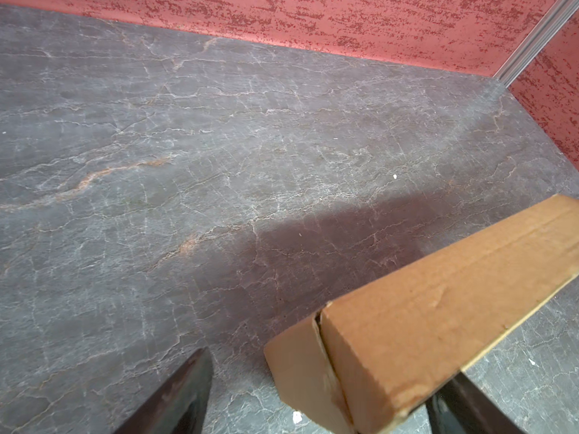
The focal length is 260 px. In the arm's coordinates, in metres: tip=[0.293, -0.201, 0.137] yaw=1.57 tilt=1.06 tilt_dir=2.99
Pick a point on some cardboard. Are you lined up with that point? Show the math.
Cardboard: at (414, 326)
Spot straight below the gripper: (312, 362)
Offset right in the image ≈ 0.027 m
Offset up in the image ≈ 0.008 m
Image right, in the arm's axes = (cos(yaw), sin(yaw)) = (cos(1.57), sin(1.57)) = (0.001, 1.000)
Image up, in the arm's axes = (-sin(yaw), cos(yaw)) = (-1.000, 0.001)
Move = offset right × image right + offset up × image up = 0.027 × (0.001, 1.000) + 0.008 × (-1.000, 0.001) = (-0.008, 0.027) m
Target = tip + move = (0.293, -0.201) + (-0.008, 0.027) = (0.285, -0.174) m
Distance to move = √((-0.008)² + 0.027²) = 0.028 m
Lined up (within 0.02 m)? 0.028 ≥ 0.02, so no
